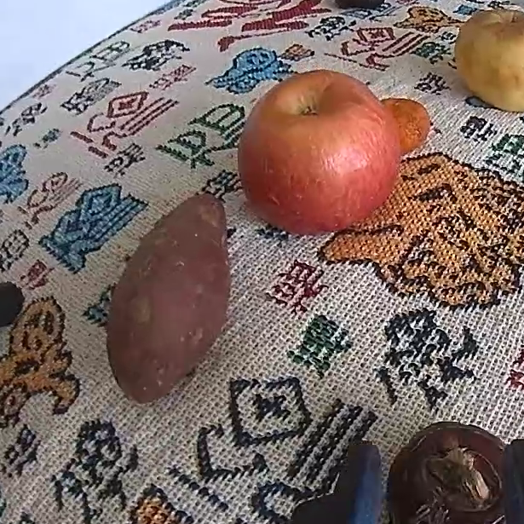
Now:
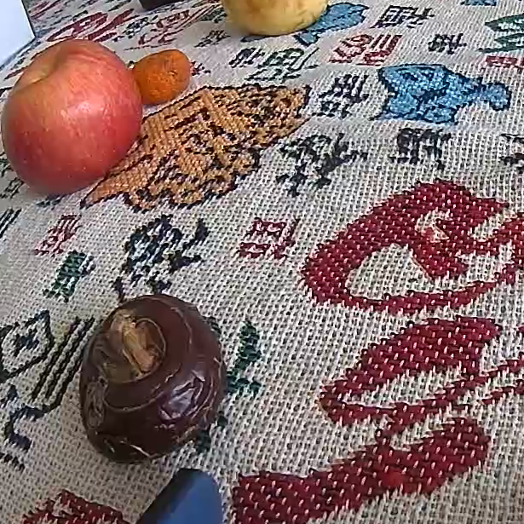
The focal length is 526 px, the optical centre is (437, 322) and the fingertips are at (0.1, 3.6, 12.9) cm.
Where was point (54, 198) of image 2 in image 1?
[279, 232]
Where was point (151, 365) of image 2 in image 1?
[487, 499]
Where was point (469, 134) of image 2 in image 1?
out of view
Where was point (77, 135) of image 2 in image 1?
[346, 194]
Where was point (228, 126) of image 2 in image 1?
[478, 220]
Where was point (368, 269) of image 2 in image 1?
out of view
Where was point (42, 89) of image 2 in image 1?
[316, 131]
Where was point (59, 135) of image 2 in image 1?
[327, 189]
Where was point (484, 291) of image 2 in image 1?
out of view
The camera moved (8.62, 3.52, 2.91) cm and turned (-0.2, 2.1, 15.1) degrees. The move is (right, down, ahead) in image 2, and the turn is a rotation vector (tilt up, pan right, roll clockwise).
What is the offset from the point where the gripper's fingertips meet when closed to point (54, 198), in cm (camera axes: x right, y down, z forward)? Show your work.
In image 1: (279, 232)
Lens distortion: too large to triangulate
Depth by eye ≈ 18.3 cm
Right of the camera ≈ -17.0 cm
Down from the camera ≈ -5.5 cm
Offset = (right, down, depth) - fingertips = (-17.0, -5.5, 18.3) - (0.1, 3.6, 12.9) = (-17.1, -9.1, 5.4) cm
Would closing now pinch that exact spot? no
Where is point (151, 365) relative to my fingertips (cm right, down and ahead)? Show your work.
In image 1: (487, 499)
Lens distortion: too large to triangulate
Depth by eye ≈ 10.7 cm
Right of the camera ≈ -6.5 cm
Down from the camera ≈ 1.0 cm
Offset = (right, down, depth) - fingertips = (-6.5, 1.0, 10.7) - (0.1, 3.6, 12.9) = (-6.6, -2.6, -2.2) cm
Would closing now pinch that exact spot? no
